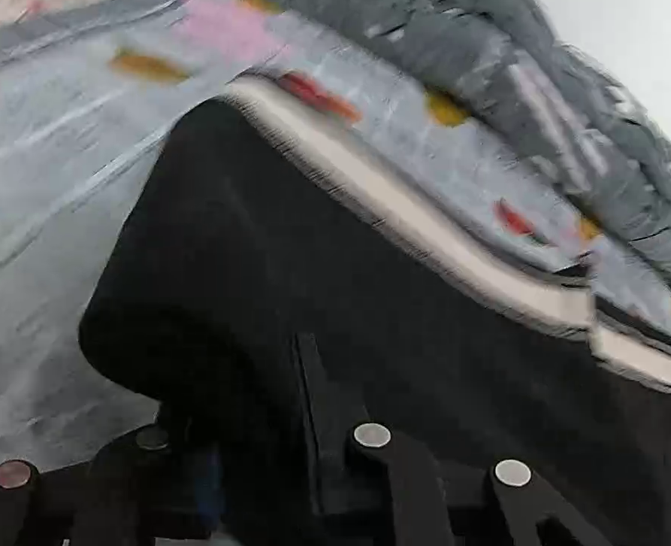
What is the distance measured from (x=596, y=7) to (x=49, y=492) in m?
0.916

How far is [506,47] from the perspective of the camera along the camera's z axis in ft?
1.552

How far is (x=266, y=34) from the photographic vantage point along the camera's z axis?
1.415 feet

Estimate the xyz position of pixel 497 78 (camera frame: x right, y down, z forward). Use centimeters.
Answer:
(19.3, -21.5, 47.5)

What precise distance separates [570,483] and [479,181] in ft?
1.114

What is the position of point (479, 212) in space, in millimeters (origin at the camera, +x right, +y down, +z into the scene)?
(139, -54, 423)

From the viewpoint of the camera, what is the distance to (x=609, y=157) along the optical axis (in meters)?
0.497

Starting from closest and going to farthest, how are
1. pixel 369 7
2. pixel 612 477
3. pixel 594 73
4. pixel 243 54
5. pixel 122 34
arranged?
pixel 612 477, pixel 122 34, pixel 243 54, pixel 369 7, pixel 594 73

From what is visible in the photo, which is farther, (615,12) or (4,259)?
(615,12)

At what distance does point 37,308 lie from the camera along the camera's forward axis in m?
0.141

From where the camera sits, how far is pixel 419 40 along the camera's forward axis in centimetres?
48.7

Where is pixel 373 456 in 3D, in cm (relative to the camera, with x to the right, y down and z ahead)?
(0.7, 3.2, 7.7)

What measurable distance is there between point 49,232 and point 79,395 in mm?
75

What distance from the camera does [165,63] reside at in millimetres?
310

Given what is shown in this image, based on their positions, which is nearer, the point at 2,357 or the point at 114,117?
the point at 2,357

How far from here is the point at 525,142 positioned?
0.509 meters

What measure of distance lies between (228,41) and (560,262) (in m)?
0.407

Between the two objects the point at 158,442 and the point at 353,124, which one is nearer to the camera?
the point at 158,442

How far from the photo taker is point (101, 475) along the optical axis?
0.065 m

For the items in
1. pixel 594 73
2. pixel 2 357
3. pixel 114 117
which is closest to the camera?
pixel 2 357

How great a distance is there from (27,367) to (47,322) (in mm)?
20

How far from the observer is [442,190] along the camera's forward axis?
411mm

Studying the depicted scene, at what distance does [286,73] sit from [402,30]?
0.575 ft
